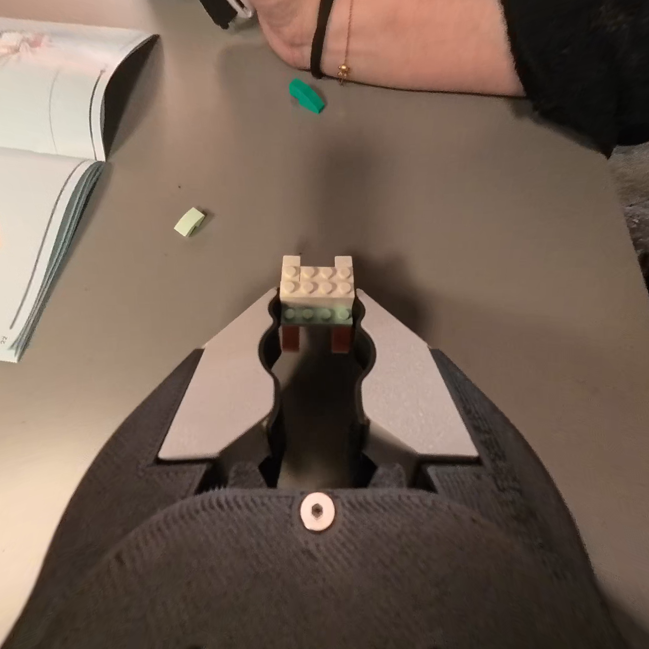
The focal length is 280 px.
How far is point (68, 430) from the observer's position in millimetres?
133

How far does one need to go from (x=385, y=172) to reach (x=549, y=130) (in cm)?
11.8

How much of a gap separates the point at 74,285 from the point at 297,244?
12.5cm

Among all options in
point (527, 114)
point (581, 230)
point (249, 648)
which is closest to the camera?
point (249, 648)

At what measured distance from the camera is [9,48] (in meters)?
0.17

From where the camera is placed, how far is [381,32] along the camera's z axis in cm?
16.7

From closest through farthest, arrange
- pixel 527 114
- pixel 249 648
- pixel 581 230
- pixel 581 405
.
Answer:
1. pixel 249 648
2. pixel 581 405
3. pixel 581 230
4. pixel 527 114

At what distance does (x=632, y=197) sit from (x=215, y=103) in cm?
132.7

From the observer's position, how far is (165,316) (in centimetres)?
14.9

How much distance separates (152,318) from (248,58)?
202mm

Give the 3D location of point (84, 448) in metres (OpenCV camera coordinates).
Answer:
(-0.113, 0.058, 0.131)

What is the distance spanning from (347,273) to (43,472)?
166 mm

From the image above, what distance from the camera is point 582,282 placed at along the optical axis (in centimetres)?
16.1

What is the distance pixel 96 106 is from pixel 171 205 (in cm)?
7.5

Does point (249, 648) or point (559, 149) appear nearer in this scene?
point (249, 648)

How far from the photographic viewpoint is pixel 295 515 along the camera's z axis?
5.0 centimetres

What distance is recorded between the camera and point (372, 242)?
0.17 meters

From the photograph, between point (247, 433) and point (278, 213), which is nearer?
point (247, 433)

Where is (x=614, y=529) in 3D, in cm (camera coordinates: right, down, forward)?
(12.9, 9.2, 12.9)

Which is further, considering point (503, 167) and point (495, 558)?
point (503, 167)

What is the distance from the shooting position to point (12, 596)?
116 mm

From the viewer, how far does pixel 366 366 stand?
0.11m

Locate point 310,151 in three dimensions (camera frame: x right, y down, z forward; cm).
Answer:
(-0.9, -11.3, 18.1)
